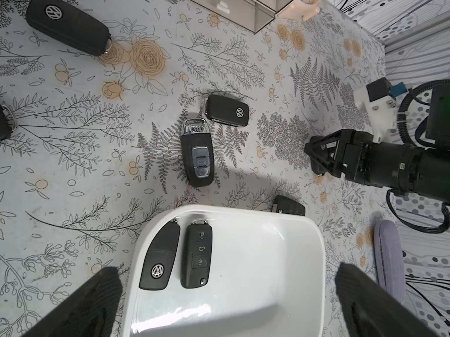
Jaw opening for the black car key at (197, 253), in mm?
About 33 millimetres.
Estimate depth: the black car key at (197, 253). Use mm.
About 256 millimetres.
